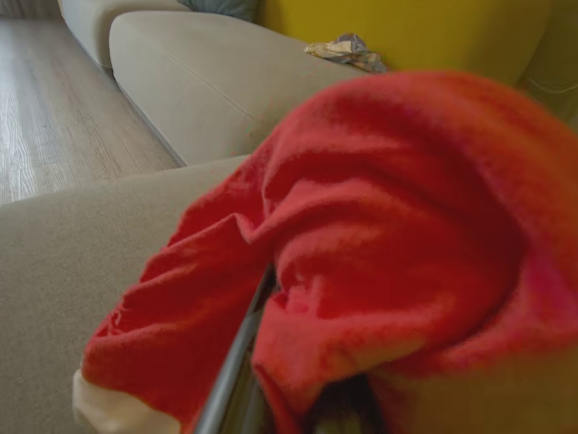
Query: Is point (x=121, y=70) nearer the camera than point (x=74, y=161) is?
Result: no
Query: How far away from the viewer does point (x=194, y=43) sit? (Unit: millimeters) A rough figure will do.
Result: 777
Query: Compare the depth of point (x=64, y=238) and point (x=367, y=21). Which is farther?
Result: point (x=367, y=21)
Query: How far from the camera would you say point (x=174, y=157) is? (Unit: millimeters) A rough figure will do.
Result: 989
Query: What is the distance between the camera and point (x=498, y=49)? (Unit: millimeters) A rough figure will do.
Result: 704
Query: How far is point (x=367, y=21) to point (x=194, y=43)? (Unit: millimeters) A rough figure will do.
Result: 500
